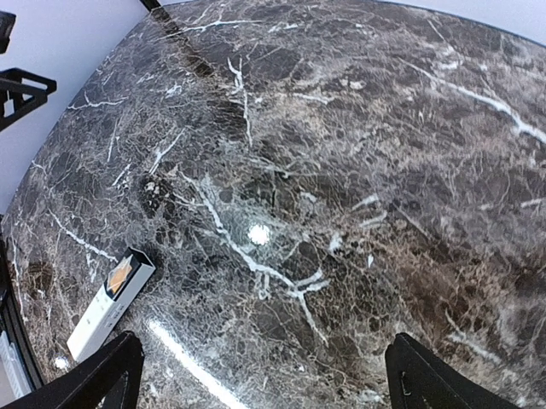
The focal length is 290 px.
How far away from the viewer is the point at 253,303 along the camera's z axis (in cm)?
22.7

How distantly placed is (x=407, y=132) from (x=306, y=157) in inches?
3.73

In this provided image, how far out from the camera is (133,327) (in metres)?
0.262

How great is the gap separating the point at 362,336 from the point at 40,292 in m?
0.458

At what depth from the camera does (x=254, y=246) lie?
0.247 metres

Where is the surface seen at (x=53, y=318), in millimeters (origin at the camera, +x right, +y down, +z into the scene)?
(-301, 161, 320)

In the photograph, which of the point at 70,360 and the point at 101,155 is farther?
the point at 101,155

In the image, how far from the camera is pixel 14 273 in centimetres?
41.4

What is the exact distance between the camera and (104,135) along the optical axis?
0.428 meters

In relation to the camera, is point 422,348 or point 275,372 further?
point 275,372

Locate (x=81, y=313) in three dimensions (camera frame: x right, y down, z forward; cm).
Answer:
(-22.9, 13.6, 29.9)

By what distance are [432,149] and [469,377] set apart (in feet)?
0.598

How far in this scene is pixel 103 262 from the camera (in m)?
0.315

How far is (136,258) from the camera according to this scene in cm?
26.5

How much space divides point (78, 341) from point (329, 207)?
0.298m

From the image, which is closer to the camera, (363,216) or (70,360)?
(363,216)

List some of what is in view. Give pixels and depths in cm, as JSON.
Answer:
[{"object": "orange battery", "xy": [121, 277], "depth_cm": 26.0}, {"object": "remote", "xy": [101, 317], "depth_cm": 25.2}]

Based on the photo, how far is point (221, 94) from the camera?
0.344m
